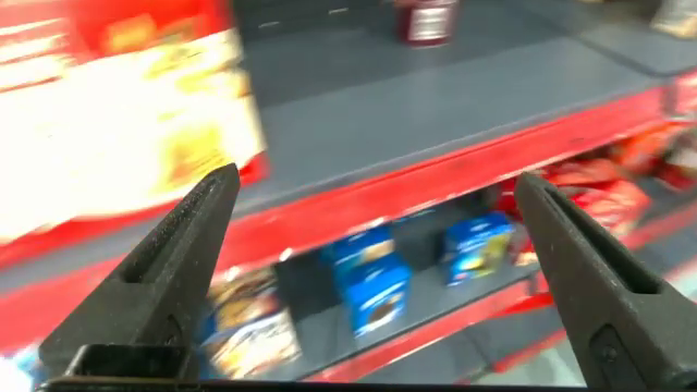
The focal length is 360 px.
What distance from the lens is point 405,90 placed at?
1.225 ft

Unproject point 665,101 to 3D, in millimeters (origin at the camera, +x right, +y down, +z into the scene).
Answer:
(345, -107, 386)

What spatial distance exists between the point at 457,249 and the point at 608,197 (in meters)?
0.329

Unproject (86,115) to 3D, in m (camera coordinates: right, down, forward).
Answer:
(-0.140, -0.047, 0.198)

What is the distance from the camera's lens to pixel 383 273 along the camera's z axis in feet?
1.814

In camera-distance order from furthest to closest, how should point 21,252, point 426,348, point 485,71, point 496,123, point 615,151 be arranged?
point 426,348
point 615,151
point 485,71
point 496,123
point 21,252

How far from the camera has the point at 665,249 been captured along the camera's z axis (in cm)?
99.7

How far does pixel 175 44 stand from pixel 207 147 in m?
0.068

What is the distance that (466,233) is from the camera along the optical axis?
60.7 centimetres

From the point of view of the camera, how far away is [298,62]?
418 millimetres

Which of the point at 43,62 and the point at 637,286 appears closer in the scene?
the point at 637,286

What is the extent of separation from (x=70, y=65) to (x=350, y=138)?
199 mm

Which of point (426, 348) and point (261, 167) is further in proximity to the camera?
point (426, 348)

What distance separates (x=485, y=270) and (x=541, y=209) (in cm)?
62.2

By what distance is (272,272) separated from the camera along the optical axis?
69.9 centimetres

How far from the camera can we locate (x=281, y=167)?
11.66 inches

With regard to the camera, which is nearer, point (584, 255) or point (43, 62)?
point (584, 255)

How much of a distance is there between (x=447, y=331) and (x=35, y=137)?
0.649 meters

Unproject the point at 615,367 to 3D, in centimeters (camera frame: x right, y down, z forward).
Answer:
(5.7, 3.5, 7.6)

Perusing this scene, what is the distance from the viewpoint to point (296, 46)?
0.446m

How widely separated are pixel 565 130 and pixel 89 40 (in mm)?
376

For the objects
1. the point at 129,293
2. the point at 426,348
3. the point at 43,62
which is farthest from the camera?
the point at 426,348

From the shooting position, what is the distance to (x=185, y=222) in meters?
0.096
